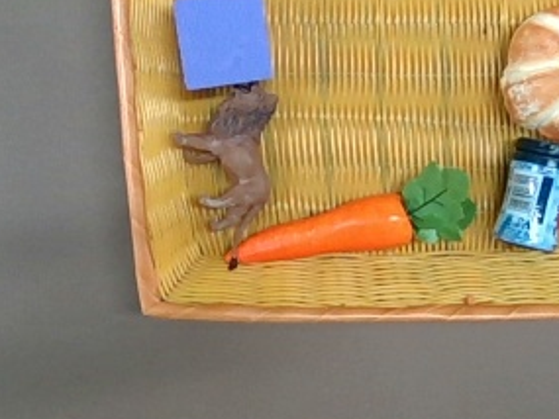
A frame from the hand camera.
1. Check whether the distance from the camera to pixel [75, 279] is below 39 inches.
Yep
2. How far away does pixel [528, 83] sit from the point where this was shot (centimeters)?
Approximately 53.0 centimeters
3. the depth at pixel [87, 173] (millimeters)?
Approximately 578 millimeters
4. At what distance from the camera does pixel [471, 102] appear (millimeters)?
Approximately 568 millimeters
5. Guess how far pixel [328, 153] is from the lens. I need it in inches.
Approximately 22.6 inches
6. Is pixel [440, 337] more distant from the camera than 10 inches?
Yep
